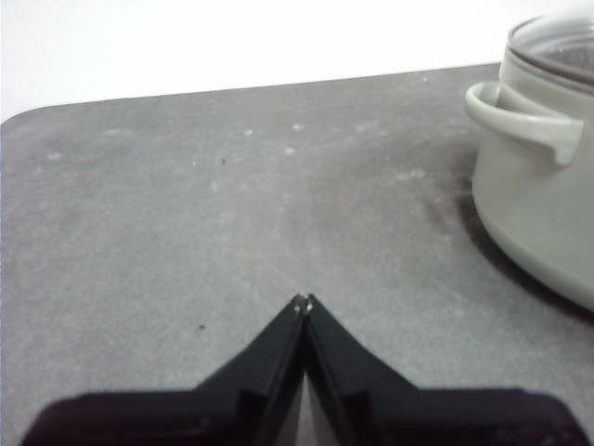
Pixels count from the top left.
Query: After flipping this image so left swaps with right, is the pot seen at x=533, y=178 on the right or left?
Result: left
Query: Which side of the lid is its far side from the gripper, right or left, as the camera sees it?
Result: right
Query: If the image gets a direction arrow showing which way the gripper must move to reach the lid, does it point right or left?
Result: right
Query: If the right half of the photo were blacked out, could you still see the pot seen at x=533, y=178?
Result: no
